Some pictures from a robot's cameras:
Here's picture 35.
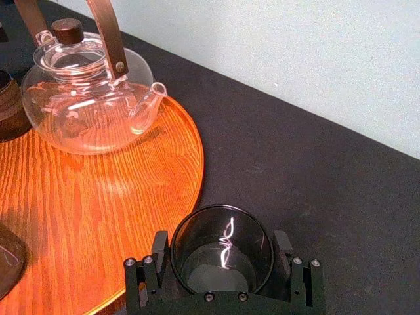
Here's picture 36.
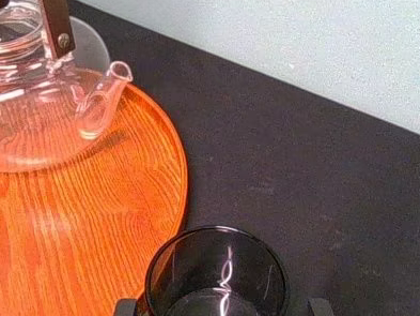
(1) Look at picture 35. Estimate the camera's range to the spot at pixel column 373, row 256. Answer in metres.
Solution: 0.221
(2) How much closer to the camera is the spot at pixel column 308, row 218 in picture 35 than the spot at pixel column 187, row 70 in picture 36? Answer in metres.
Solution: 0.197
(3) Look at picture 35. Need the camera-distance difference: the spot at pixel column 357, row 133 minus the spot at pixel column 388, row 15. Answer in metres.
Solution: 0.079
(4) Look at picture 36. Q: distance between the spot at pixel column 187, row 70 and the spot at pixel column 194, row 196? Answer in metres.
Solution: 0.179
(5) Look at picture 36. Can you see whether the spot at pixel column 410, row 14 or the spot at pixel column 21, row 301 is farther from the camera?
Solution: spot at pixel column 410, row 14
